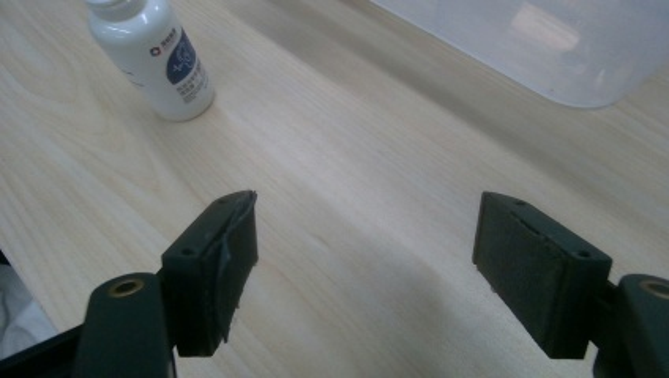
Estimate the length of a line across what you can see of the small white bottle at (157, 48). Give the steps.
True size: about 3.0 cm
Edge pixels: (120, 70), (184, 33)
Size in pixels = sqrt((184 - 120)^2 + (70 - 33)^2) = 74 px
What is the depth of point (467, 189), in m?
0.148
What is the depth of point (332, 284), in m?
0.136
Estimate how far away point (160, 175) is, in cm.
15.9
